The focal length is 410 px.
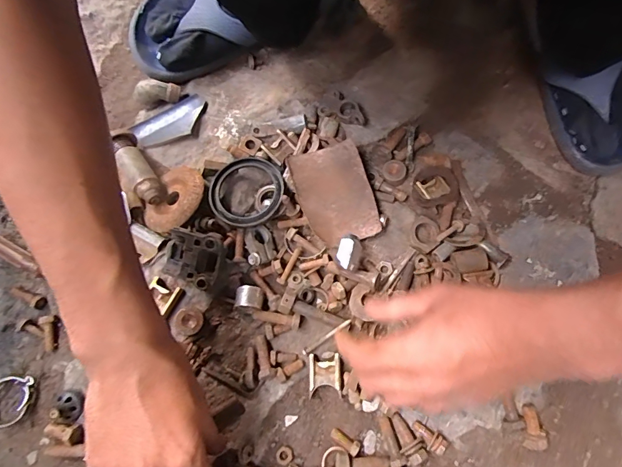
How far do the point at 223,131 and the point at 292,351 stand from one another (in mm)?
240

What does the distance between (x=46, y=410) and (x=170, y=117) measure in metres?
0.296

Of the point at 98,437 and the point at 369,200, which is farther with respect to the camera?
the point at 369,200

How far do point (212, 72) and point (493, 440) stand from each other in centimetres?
47.0

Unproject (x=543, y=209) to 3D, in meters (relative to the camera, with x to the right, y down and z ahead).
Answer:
(0.243, -0.026, 0.411)

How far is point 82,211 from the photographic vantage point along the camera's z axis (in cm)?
25.0

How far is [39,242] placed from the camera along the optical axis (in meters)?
0.250

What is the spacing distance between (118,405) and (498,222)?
0.362m

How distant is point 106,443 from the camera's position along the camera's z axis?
0.918 feet

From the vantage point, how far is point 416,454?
338 mm

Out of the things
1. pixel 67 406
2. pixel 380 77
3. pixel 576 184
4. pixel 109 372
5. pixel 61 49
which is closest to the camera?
pixel 61 49

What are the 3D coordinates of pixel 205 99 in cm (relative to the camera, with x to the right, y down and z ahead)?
(-11.6, -15.0, 45.7)

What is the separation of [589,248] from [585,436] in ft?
0.557

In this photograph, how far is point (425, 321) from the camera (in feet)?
0.825

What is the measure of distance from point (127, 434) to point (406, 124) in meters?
0.371

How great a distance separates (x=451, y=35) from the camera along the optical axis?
478 mm

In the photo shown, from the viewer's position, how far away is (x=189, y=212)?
40.2 centimetres

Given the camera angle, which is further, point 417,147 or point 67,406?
point 417,147

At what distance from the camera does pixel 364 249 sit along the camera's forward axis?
408mm

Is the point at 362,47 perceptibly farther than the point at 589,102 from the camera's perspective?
Yes

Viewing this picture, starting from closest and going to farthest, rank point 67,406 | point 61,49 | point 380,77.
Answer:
1. point 61,49
2. point 67,406
3. point 380,77

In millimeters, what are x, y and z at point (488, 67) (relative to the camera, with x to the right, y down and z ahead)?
(214, -200, 467)

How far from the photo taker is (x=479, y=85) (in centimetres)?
46.4
